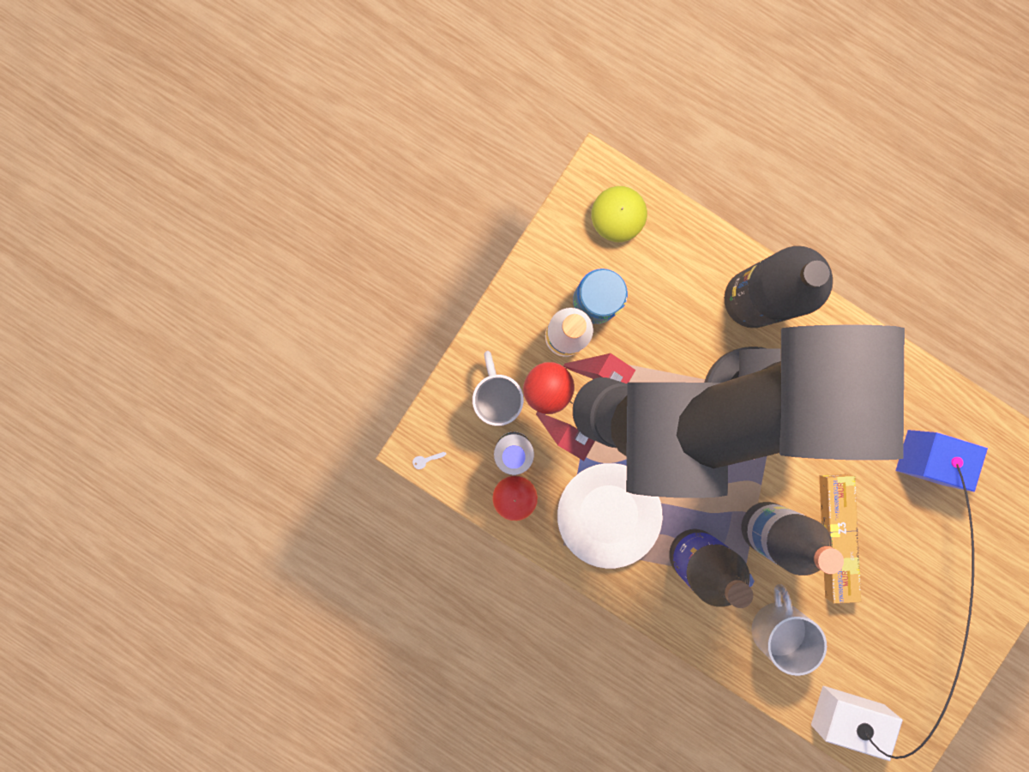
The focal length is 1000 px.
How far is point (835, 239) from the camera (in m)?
2.120
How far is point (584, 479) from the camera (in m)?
1.470
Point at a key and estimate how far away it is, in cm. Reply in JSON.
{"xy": [424, 461], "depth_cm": 148.2}
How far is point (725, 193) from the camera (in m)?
2.121
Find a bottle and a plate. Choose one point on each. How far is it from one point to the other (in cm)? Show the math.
Bottle: at (711, 569), depth ≈ 126.7 cm
Plate: at (607, 518), depth ≈ 148.0 cm
Difference in the image plane ≈ 11.7 cm
Depth difference = 148.0 - 126.7 = 21.3 cm
Straight-line distance = √(difference in the image plane² + depth difference²) = √(11.7² + 21.3²) = 24.3 cm
